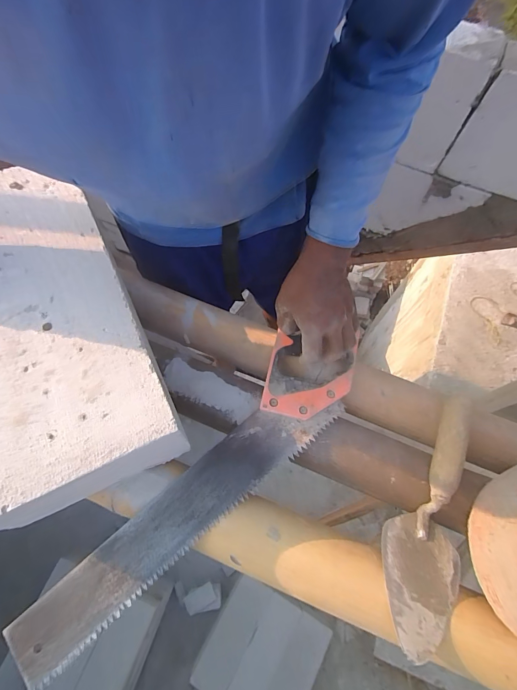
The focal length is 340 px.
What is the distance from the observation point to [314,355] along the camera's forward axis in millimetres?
395

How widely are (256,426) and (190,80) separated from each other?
350 mm

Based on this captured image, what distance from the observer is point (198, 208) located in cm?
33.1

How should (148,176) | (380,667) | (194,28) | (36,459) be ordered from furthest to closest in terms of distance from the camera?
1. (380,667)
2. (36,459)
3. (148,176)
4. (194,28)

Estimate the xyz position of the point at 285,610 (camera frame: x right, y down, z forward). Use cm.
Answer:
(16.4, 159.5, 203.4)

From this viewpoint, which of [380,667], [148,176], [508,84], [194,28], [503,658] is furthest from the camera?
[380,667]

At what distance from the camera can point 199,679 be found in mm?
1820

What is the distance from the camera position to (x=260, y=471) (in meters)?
0.409

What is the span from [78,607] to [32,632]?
1.81 inches

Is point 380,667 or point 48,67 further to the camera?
point 380,667

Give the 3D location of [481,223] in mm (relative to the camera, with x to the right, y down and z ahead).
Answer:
(494, -269, 750)

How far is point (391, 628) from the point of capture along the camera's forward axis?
0.355m

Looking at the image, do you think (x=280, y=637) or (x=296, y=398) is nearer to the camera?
(x=296, y=398)

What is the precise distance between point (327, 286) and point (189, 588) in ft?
7.435

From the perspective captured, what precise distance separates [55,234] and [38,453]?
27.1cm

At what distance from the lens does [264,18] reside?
6.33 inches

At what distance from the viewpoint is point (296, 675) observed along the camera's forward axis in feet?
6.250

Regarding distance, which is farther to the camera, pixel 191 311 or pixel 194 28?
pixel 191 311

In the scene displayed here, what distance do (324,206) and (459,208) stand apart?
22.67 inches

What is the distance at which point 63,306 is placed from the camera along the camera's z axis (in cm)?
38.7

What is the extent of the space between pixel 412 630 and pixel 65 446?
397 millimetres

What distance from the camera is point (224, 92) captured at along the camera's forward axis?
0.190 m

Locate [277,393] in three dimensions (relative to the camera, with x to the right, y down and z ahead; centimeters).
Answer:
(2.5, 6.3, 43.5)
